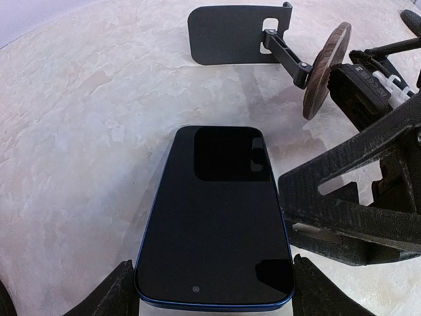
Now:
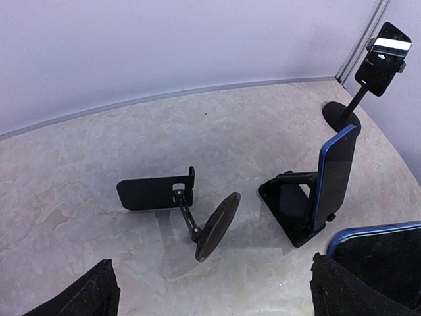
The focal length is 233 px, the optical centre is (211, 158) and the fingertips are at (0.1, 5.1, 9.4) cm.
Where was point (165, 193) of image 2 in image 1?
[252, 32]
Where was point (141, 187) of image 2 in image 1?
[220, 19]
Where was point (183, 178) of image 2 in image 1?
[278, 9]
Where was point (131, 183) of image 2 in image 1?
[206, 12]
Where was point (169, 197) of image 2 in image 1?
[256, 40]
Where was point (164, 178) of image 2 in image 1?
[253, 6]
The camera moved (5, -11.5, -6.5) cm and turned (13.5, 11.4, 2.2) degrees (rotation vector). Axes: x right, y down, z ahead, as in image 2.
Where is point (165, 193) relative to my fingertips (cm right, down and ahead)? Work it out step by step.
Match in image 1: (252, 32)
Lens distortion: too large to triangulate
Depth ~ 29.0 cm
Right of the camera = (x - centre x) * depth / focal length = (165 - 211) * 29.0 / 233 = -5.7 cm
Down from the camera = (y - centre y) * depth / focal length = (193 - 158) * 29.0 / 233 = 4.4 cm
Offset = (right, down, depth) - fingertips = (-5.7, 4.4, 29.0) - (0.1, 5.1, 9.4) = (-5.8, -0.7, 19.6) cm
Between the fingers? no
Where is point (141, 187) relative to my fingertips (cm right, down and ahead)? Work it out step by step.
Match in image 1: (220, 19)
Lens distortion: too large to triangulate
Depth ~ 27.1 cm
Right of the camera ~ -8.5 cm
Down from the camera ~ 3.6 cm
Offset = (right, down, depth) - fingertips = (-8.5, 3.6, 27.1) - (0.1, 5.1, 9.4) = (-8.6, -1.5, 17.7) cm
Between the fingers? no
